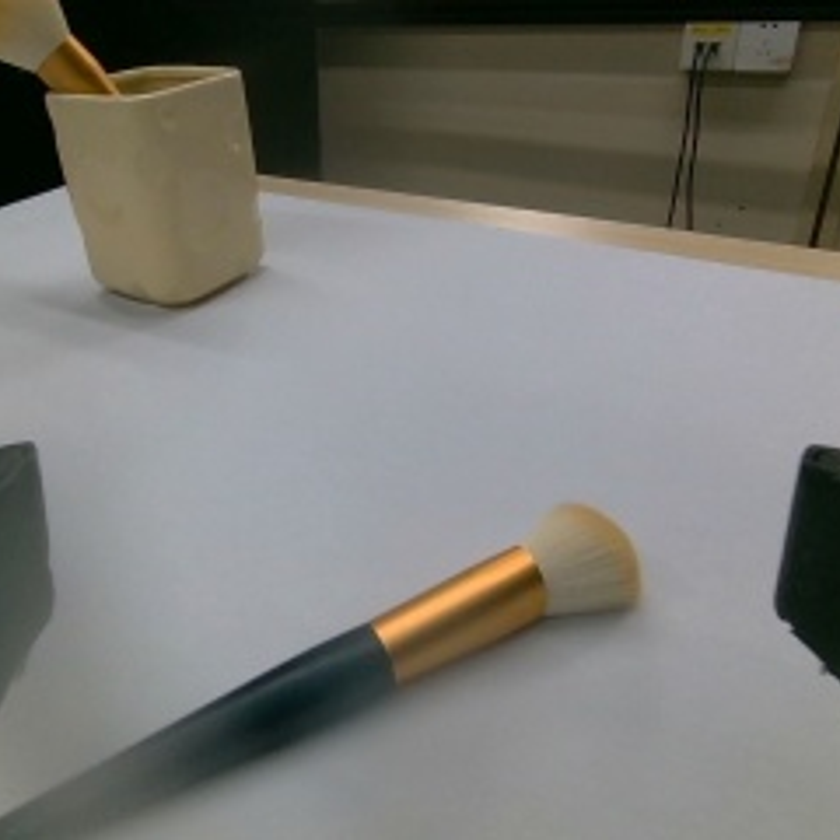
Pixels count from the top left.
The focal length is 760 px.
If you pan a magnifier downward starting at the photo's top edge, which of the gold ferrule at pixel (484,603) or the cup does it pass over first? the cup
A robot reported the gold ferrule as the less distant object compared with the cup. Was that report accurate? yes
Is it false that the gold ferrule is smaller than the cup in real life? no
Would shifting the cup to the right, in the camera's view, reduce its clearance from the gold ferrule? yes
Suppose the picture is spun 180°: on which side of the cup does the gold ferrule land, right or left? left
Rebuilding this photo as paper cutout layers, should the gold ferrule be placed in front of the cup? yes
